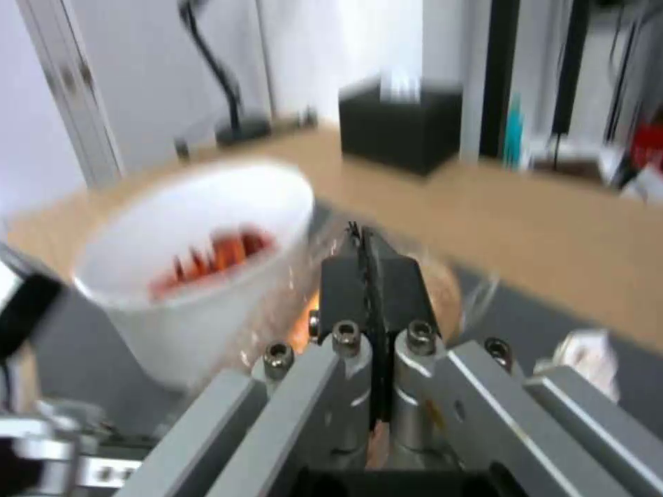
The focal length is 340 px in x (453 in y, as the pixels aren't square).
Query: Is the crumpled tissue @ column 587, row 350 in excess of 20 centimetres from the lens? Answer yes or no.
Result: yes
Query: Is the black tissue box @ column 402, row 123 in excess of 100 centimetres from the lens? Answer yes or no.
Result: no
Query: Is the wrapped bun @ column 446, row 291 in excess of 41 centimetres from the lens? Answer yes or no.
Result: no
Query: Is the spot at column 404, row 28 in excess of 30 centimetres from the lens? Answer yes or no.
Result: yes
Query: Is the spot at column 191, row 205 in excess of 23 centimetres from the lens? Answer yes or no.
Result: yes
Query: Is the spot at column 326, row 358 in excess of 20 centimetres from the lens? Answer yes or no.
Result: no
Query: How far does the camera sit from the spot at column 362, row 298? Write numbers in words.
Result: eleven centimetres
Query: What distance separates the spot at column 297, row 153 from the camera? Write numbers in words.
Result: seventy-six centimetres
